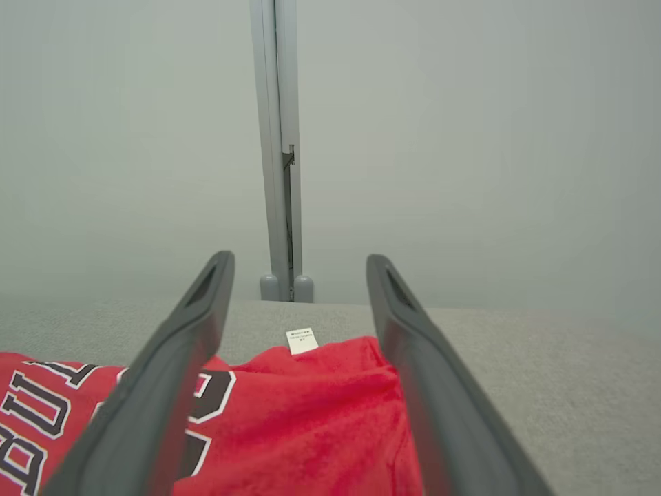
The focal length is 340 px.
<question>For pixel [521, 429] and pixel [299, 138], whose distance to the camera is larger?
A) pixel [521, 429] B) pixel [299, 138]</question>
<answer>B</answer>
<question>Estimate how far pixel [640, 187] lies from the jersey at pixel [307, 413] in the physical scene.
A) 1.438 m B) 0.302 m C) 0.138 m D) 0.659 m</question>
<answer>D</answer>
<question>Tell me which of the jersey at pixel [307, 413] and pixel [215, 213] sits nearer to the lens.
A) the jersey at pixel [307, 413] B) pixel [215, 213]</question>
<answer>A</answer>
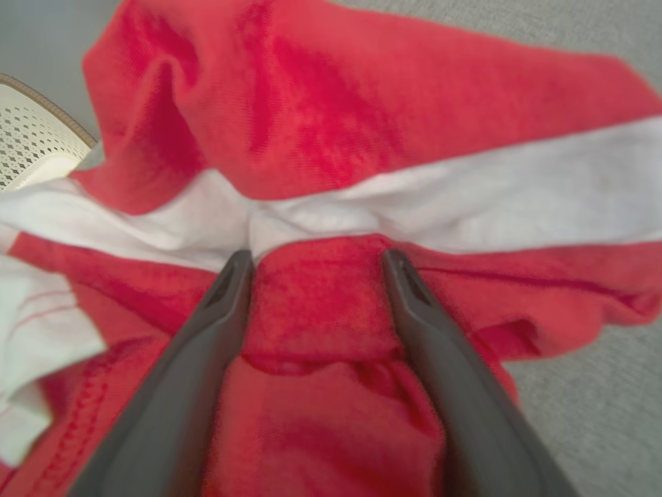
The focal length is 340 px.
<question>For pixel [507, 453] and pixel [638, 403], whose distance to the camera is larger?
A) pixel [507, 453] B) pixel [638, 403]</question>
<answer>B</answer>
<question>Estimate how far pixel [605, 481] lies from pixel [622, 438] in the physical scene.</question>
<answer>0.011 m</answer>
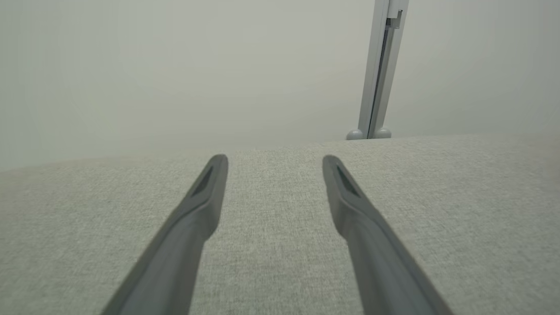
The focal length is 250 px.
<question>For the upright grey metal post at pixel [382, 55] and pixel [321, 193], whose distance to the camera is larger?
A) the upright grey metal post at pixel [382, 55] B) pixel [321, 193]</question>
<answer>A</answer>
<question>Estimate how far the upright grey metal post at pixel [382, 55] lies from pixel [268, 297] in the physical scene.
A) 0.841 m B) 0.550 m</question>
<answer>B</answer>
